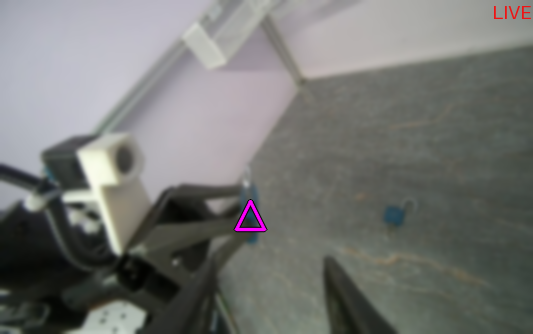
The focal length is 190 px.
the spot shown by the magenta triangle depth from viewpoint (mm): 148
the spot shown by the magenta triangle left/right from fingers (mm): 14 left
